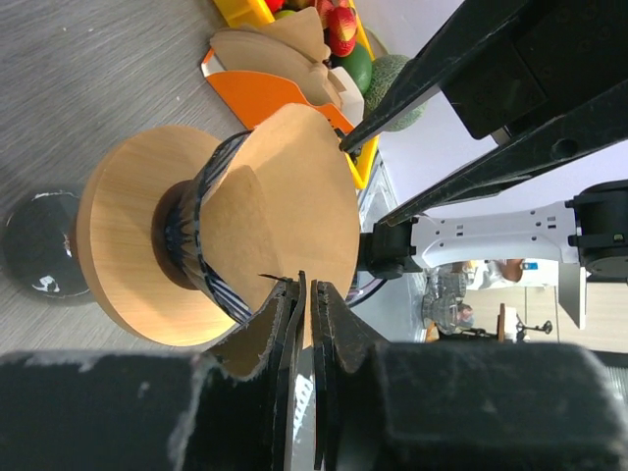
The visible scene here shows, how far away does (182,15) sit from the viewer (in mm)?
391

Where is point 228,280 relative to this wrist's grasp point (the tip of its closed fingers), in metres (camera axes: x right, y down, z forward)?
(-0.034, 0.000, 0.018)

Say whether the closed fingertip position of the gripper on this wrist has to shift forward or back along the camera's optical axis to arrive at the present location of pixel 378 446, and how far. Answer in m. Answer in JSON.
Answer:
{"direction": "back", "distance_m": 0.110}

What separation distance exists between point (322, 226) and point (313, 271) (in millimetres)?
26

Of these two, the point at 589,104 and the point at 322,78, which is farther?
the point at 322,78

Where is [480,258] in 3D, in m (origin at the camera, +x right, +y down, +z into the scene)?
(0.219, 0.028, 0.509)

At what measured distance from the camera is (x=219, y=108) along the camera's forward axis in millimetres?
431

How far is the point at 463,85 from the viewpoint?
0.205m

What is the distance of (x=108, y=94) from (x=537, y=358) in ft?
1.209

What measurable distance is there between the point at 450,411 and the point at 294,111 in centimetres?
16.3

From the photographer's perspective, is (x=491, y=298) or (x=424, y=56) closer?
(x=424, y=56)

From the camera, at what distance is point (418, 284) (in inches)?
41.45

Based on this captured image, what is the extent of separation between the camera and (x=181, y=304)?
0.200 metres

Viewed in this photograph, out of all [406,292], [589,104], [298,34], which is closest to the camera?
[589,104]

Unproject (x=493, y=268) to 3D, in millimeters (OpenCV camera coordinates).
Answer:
(722, 125, 1554)

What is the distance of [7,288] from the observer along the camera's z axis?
0.829ft

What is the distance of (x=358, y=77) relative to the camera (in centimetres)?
56.4

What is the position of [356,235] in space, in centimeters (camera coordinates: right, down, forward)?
(2.4, -0.1, 21.9)

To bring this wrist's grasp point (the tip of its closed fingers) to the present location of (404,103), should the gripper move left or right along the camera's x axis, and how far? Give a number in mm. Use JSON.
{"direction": "right", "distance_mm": 44}

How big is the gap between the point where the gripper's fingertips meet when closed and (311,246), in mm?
72

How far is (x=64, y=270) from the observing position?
0.283 metres

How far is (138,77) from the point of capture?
345 millimetres

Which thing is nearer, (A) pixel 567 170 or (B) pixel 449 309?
(A) pixel 567 170

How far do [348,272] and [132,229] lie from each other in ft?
0.375

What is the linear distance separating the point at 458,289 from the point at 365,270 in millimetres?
595

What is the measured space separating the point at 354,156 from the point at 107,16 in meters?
0.387

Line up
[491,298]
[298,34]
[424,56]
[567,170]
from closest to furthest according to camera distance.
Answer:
[424,56]
[298,34]
[567,170]
[491,298]
